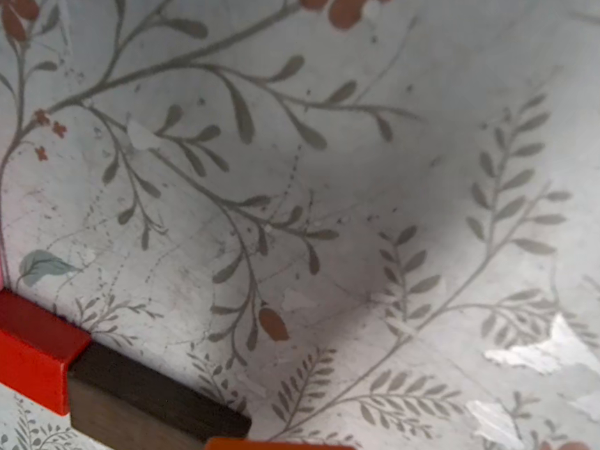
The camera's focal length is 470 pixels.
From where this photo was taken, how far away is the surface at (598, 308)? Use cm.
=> The distance from the camera to the surface at (598, 308) is 9.7 cm.
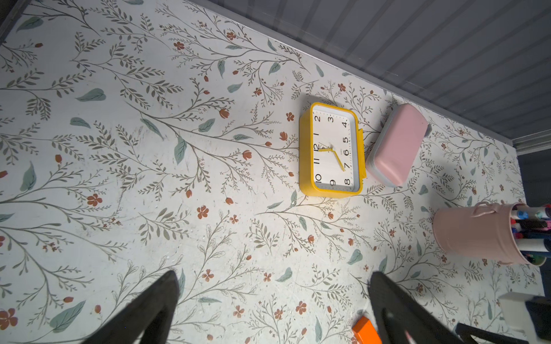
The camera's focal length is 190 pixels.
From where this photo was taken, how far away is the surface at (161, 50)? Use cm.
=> The distance from the camera to the surface at (161, 50) is 30.5 cm.
